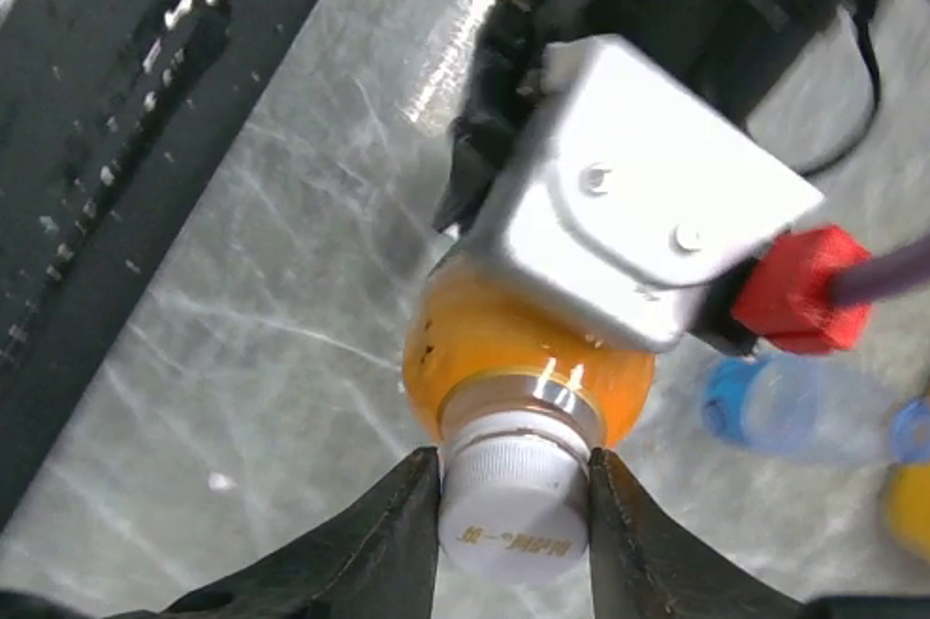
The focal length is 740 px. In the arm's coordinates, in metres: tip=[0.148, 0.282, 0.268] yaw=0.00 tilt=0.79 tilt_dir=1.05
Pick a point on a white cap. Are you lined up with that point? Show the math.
White cap: at (514, 478)
Going straight down, the gripper lands at: (512, 467)
Offset right in the picture ≈ -0.007 m
Offset up in the picture ≈ 0.005 m
Picture right, in the arm's axes = (cos(yaw), sin(yaw)) = (cos(0.00), sin(0.00)) = (1.000, 0.000)
Picture up, in the arm's axes = (-sin(yaw), cos(yaw)) = (0.000, 1.000)
Move = offset right · picture right + offset up · picture up = -0.007 · (1.000, 0.000) + 0.005 · (0.000, 1.000) = (-0.007, 0.005) m
New position = tip + move = (0.148, 0.282) + (-0.007, 0.005) = (0.141, 0.287) m
Length of the move = √((-0.007)² + 0.005²) = 0.009 m
Lined up (within 0.02 m)? 0.009 < 0.02, so yes
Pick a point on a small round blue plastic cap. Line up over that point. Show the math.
Small round blue plastic cap: at (921, 428)
Going straight down, the gripper lands at: (512, 467)
Offset right in the picture ≈ 0.269 m
Offset up in the picture ≈ -0.053 m, ignoring height (the point only appears above the landing spot because of the viewpoint)
Picture right, in the arm's axes = (cos(yaw), sin(yaw)) = (cos(0.00), sin(0.00)) = (1.000, 0.000)
Picture up, in the arm's axes = (-sin(yaw), cos(yaw)) = (0.000, 1.000)
Move = offset right · picture right + offset up · picture up = 0.269 · (1.000, 0.000) + (-0.053) · (0.000, 1.000) = (0.269, -0.053) m
New position = tip + move = (0.148, 0.282) + (0.269, -0.053) = (0.417, 0.229) m
Length of the move = √(0.269² + (-0.053)²) = 0.274 m
Already lined up (within 0.02 m)? 0.274 ≥ 0.02, so no
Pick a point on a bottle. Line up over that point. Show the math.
Bottle: at (799, 409)
Going straight down, the gripper lands at: (512, 467)
Offset right in the picture ≈ 0.249 m
Offset up in the picture ≈ -0.055 m, ignoring height (the point only appears above the landing spot because of the viewpoint)
Picture right, in the arm's axes = (cos(yaw), sin(yaw)) = (cos(0.00), sin(0.00)) = (1.000, 0.000)
Picture up, in the arm's axes = (-sin(yaw), cos(yaw)) = (0.000, 1.000)
Move = offset right · picture right + offset up · picture up = 0.249 · (1.000, 0.000) + (-0.055) · (0.000, 1.000) = (0.249, -0.055) m
New position = tip + move = (0.148, 0.282) + (0.249, -0.055) = (0.397, 0.227) m
Length of the move = √(0.249² + (-0.055)²) = 0.255 m
Already lined up (within 0.02 m)? 0.255 ≥ 0.02, so no
